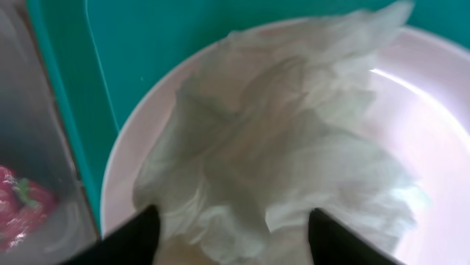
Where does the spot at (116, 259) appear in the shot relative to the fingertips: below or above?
Below

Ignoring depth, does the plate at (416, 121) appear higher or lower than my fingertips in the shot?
Higher

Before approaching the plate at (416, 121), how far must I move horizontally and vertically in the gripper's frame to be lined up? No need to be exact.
8 cm to the right, 3 cm up

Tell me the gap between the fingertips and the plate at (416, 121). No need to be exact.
Around 9 cm

